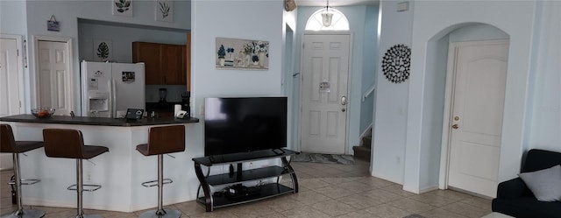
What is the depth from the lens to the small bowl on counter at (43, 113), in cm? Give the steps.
Edges: (30, 111), (55, 111)
True size parallel to the image plane: about 26.3 cm
Size in pixels = 55 - 30 = 25 px
Focal length: about 370 px
Depth = focal length * true size / size in pixels = 370 * 26.3 / 25 = 389.2 cm
